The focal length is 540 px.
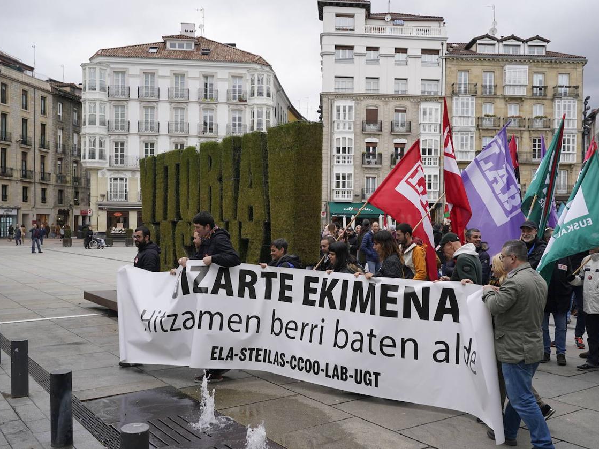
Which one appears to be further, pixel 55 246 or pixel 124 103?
pixel 124 103

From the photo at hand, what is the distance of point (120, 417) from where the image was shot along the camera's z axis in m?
5.01

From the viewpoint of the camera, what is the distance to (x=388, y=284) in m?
5.39

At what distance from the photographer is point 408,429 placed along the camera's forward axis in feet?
15.2

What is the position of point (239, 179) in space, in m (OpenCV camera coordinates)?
(-1.03, -0.78, 9.30)

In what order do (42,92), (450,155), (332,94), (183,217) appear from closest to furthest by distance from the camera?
(450,155) → (183,217) → (332,94) → (42,92)

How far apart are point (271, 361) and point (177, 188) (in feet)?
19.9

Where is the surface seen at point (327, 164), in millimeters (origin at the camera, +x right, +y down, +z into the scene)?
(2405, -5174, 46876)

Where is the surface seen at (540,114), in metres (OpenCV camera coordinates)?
(21.51, -9.85, 48.24)

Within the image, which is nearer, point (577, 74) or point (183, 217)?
point (183, 217)

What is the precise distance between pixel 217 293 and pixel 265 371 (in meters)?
1.12

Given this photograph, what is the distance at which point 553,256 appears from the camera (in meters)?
5.66

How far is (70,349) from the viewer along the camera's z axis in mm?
7532

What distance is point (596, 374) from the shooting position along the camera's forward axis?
253 inches

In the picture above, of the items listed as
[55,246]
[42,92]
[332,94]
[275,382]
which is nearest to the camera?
[275,382]

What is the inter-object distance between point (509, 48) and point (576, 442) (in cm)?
5115

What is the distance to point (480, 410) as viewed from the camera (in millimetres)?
4617

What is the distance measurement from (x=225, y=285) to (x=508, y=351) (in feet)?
10.8

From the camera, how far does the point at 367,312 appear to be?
5461mm

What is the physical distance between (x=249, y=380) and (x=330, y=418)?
1.53 meters

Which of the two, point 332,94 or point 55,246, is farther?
point 332,94

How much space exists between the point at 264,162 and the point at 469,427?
16.6ft

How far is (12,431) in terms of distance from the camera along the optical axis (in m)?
4.67
